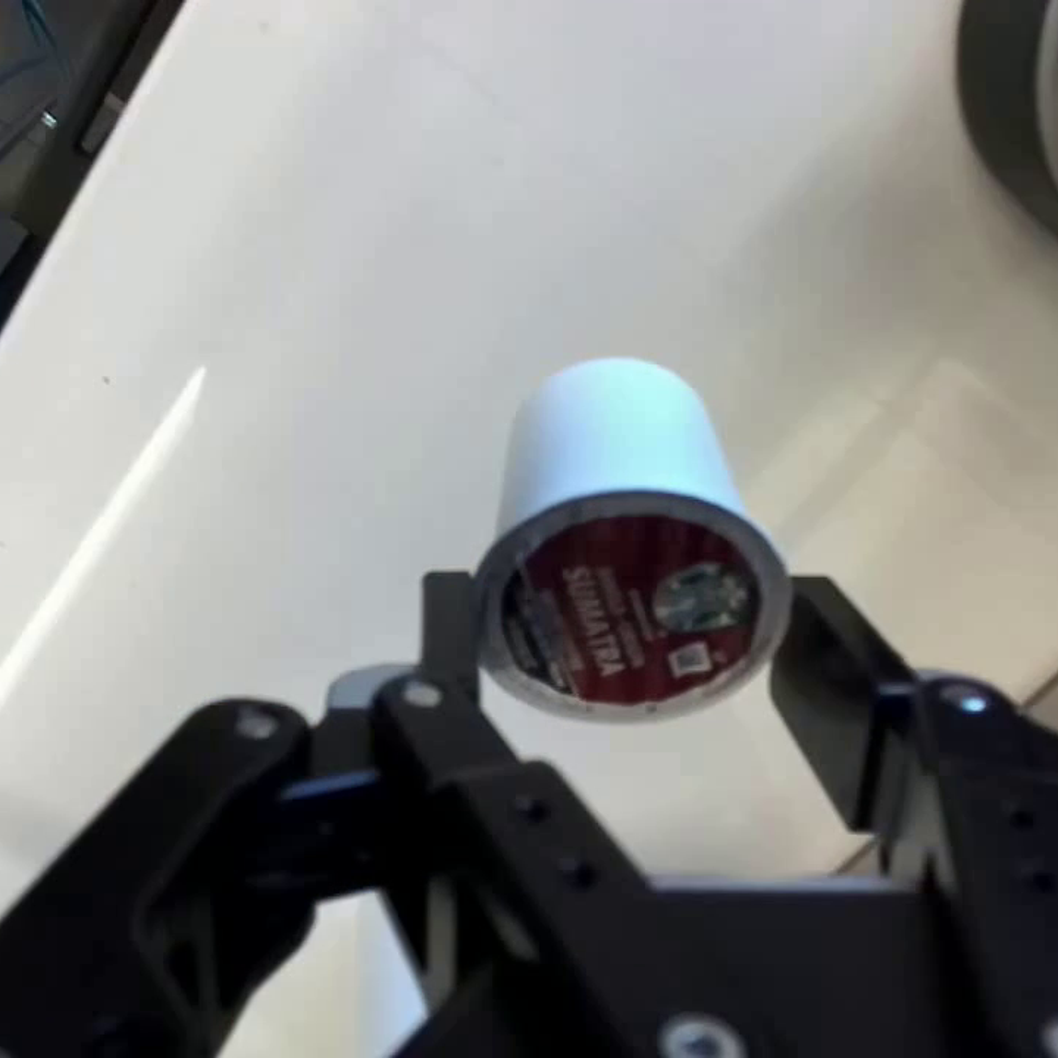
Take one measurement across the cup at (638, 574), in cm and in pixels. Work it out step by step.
True size: about 5.9 cm
Edges: (601, 721), (686, 384)
Apparent size = sqrt((686 - 601)^2 + (721 - 384)^2) = 348 px
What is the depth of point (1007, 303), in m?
0.31
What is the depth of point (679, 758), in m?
0.39
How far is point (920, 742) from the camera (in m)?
0.12
